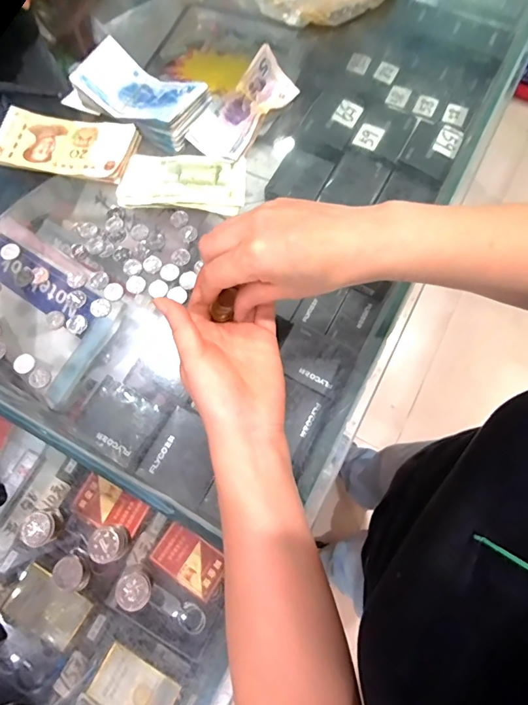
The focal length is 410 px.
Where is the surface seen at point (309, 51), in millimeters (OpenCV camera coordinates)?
(75, -498, 674)

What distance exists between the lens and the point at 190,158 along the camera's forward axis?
17.24 inches

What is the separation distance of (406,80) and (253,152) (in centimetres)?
26.6

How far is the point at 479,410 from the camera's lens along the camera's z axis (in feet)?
4.22

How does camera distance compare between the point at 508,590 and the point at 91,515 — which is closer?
the point at 508,590

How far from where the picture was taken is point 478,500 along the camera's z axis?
8.36 inches

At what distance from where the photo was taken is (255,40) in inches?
31.42

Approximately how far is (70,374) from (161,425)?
170mm

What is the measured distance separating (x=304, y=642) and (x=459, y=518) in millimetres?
122

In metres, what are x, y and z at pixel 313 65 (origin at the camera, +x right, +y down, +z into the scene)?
(0.083, -0.482, 0.682)

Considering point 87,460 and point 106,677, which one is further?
point 106,677

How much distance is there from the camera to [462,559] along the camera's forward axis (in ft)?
0.66

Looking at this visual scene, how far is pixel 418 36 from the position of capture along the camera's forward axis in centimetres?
62.7

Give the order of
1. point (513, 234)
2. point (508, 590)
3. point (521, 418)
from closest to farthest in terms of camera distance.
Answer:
point (508, 590)
point (521, 418)
point (513, 234)

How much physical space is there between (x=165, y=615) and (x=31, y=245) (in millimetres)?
500

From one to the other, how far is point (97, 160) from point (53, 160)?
4.8 cm

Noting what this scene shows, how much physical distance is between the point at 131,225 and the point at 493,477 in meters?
0.37

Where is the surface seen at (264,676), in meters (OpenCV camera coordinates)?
(0.000, 0.196, 0.246)

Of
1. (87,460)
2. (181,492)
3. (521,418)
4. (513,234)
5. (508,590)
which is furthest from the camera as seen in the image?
(181,492)

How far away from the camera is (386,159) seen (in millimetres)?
500

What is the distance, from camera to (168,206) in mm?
414

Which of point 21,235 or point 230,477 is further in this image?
point 21,235

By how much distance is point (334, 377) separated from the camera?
0.43m
